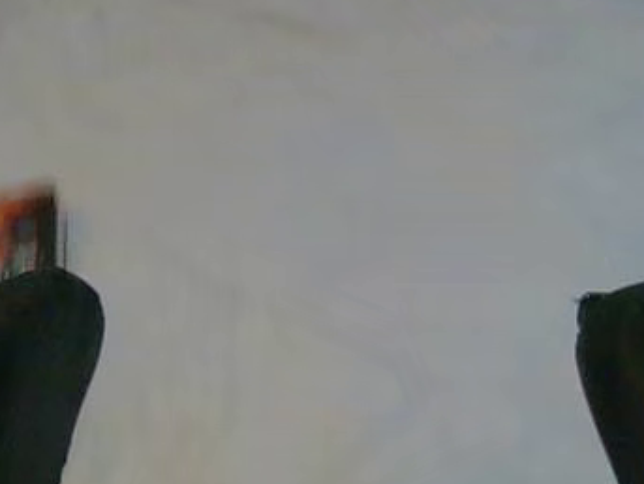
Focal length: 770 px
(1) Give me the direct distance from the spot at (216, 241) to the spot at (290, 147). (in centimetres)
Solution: 10.9 centimetres
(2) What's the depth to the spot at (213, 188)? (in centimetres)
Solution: 49.5 centimetres
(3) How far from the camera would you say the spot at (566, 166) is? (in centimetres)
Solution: 48.0 centimetres
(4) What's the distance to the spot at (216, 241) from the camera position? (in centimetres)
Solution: 44.9 centimetres
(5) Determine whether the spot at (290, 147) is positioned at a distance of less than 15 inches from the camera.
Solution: no
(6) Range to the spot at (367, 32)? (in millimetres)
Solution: 674 millimetres
